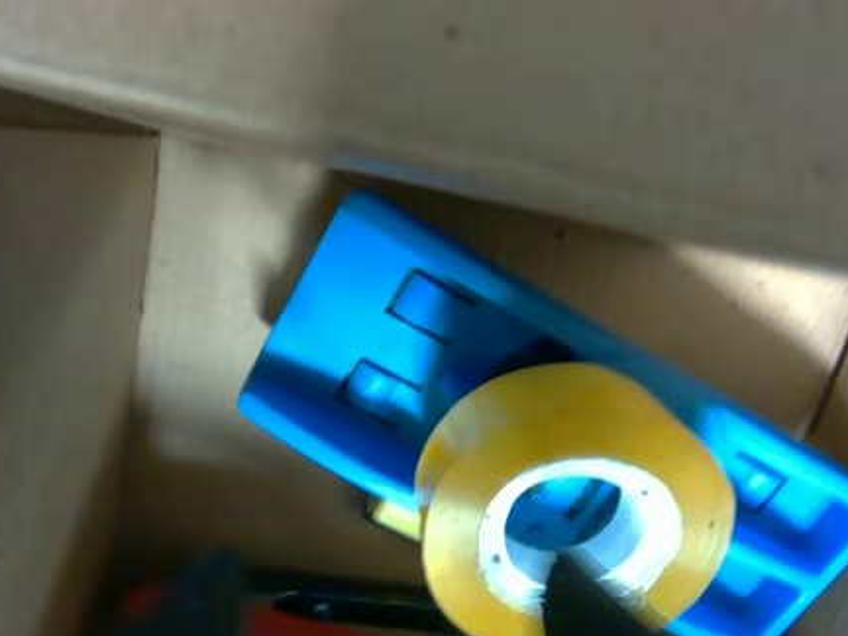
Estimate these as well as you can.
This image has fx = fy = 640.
If the image were flipped left-to-right, on which side of the tape roll would the blue plastic block at (409, 322) be, left or right? -> right
To centre the tape roll in a zoomed-in view, which direction should the image itself be dragged, right or left? -> left
To crop the blue plastic block at (409, 322) out of the photo while keeping the tape roll, which edge should you trim from: top or bottom? -> top
